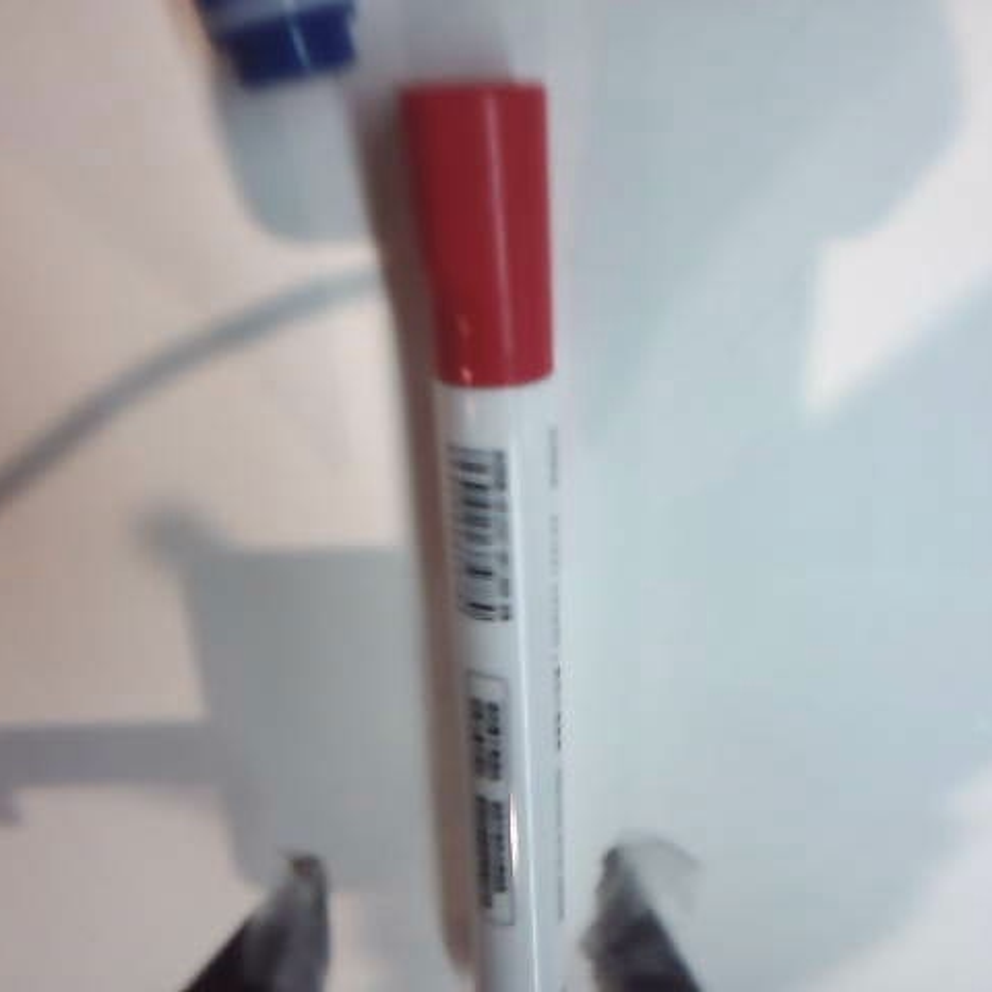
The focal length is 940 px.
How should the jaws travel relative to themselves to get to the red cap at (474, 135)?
I'd say 0.0 inches to the right, 2.5 inches up and 1.5 inches forward.
